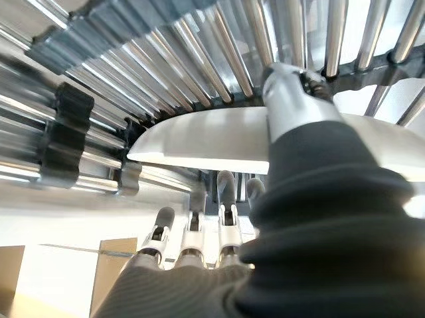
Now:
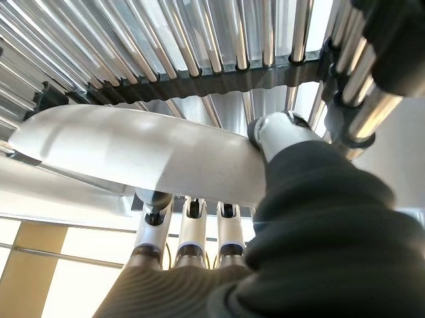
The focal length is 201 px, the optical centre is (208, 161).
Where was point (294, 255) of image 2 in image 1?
on the gripper
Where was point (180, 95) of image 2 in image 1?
hidden
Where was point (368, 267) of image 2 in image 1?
on the gripper
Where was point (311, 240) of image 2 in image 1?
on the gripper
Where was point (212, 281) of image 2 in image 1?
on the gripper
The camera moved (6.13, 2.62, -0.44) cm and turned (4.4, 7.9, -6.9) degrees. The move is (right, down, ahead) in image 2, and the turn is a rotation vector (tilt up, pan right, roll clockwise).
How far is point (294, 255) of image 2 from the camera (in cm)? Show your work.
In image 1: it moves with the camera, so can't triangulate
Depth by eye ≈ 4.5 cm
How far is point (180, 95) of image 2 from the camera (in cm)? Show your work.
In image 1: hidden, so can't triangulate
Depth by eye ≈ 14.5 cm
